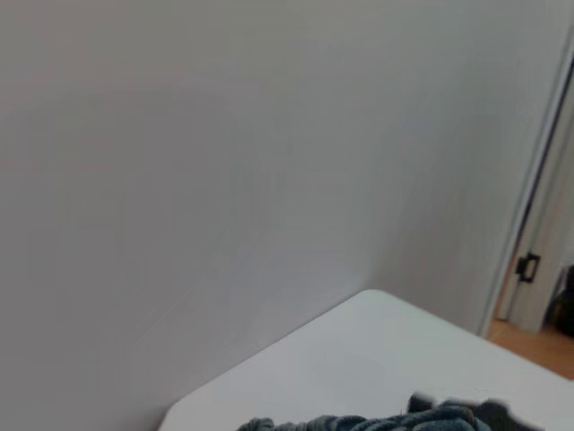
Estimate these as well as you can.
Q: Order the surface at [239, 265] and the doorway @ [537, 269] by distance to the camera: which is closest?
A: surface at [239, 265]
Q: Order the surface at [23, 196] and the surface at [244, 362] by distance to the camera: which is closest?
A: surface at [23, 196]
Q: Order the surface at [38, 213] and the surface at [139, 230] by distance to the camera: which is closest?
A: surface at [38, 213]
Q: Order the surface at [524, 347] and the surface at [560, 34] by distance to the camera: which is closest?
A: surface at [560, 34]
